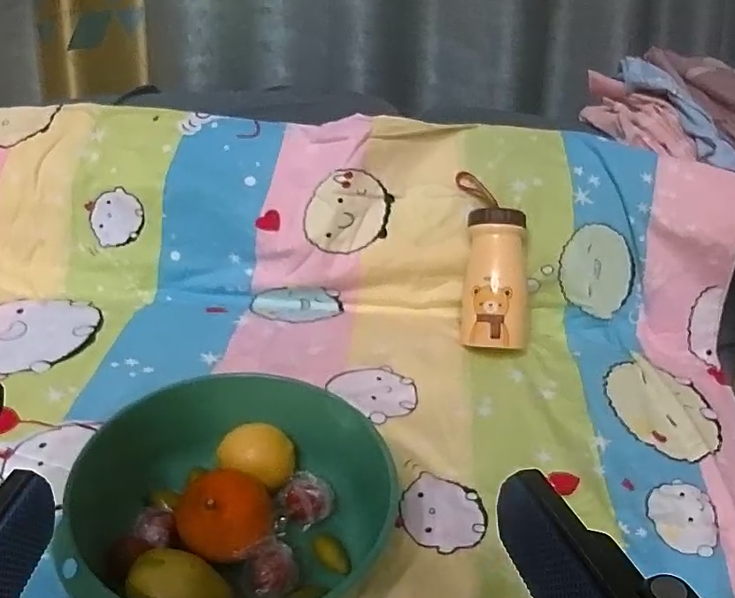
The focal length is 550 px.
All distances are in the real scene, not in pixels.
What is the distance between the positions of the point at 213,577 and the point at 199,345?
29.4cm

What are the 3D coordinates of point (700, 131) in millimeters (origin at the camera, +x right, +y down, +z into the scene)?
(423, -207, 570)

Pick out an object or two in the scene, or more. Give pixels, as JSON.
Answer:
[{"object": "green bowl", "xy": [376, 492]}]

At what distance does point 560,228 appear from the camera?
588 millimetres

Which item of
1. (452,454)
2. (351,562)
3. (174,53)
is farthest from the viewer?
(174,53)

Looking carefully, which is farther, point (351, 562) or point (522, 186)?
point (522, 186)

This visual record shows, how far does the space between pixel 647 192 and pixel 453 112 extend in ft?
0.870

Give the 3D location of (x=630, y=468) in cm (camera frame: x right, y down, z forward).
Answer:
(24.6, 14.9, 44.2)

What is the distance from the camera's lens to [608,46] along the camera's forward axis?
94.8cm

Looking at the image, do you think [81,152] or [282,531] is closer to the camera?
[282,531]

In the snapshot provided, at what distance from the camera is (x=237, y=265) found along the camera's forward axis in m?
0.615

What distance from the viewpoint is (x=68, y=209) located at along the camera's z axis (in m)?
0.597

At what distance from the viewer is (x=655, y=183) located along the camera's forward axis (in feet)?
1.894

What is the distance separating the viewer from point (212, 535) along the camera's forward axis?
308 millimetres

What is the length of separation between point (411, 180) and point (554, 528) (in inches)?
20.94

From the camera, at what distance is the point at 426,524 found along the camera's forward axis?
0.373 m

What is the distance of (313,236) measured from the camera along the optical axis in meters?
0.586

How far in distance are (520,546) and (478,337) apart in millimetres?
438
